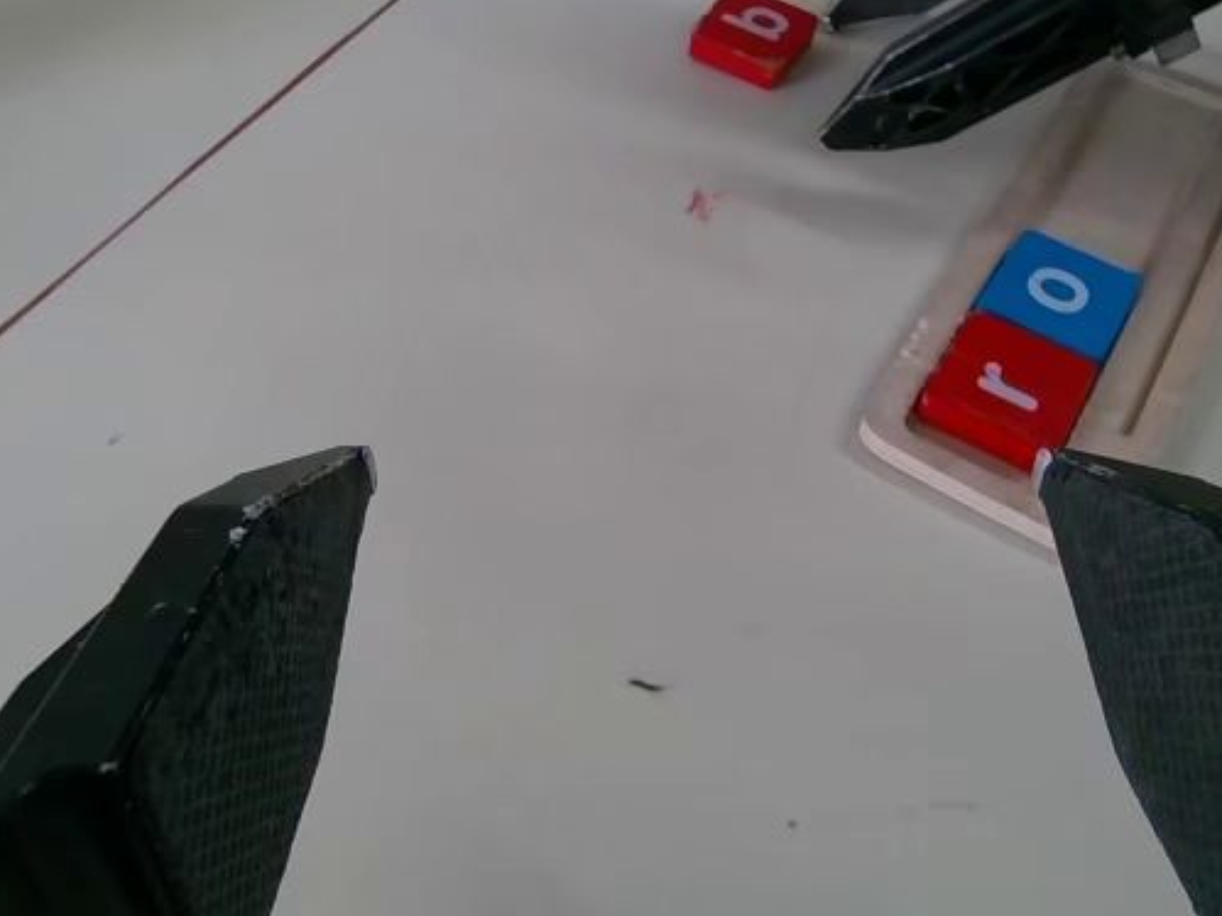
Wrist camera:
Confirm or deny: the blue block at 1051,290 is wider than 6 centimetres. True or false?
false

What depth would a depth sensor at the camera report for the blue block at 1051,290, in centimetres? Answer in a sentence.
From the lens, the blue block at 1051,290 is about 23.4 centimetres away.

